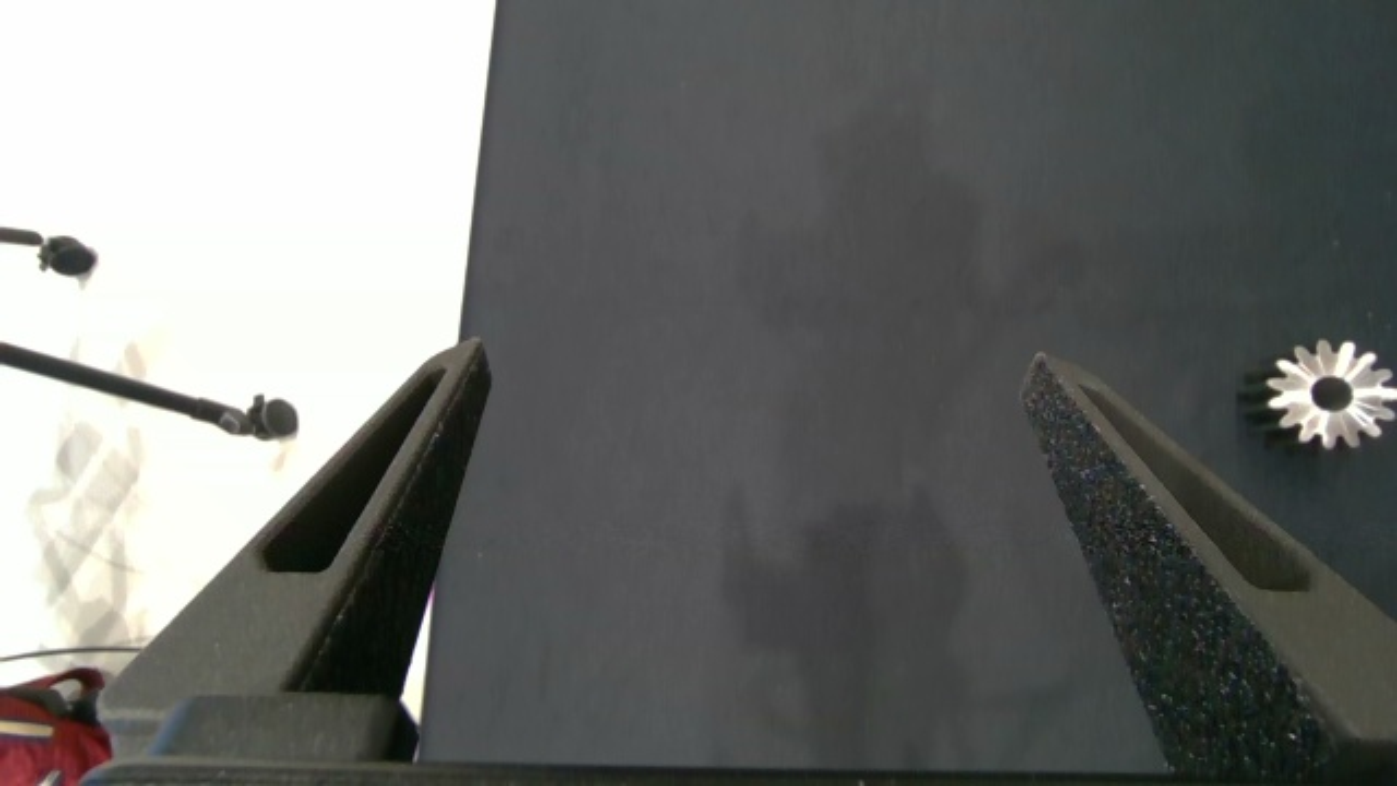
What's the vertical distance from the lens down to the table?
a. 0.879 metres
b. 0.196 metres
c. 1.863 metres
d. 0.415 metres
d
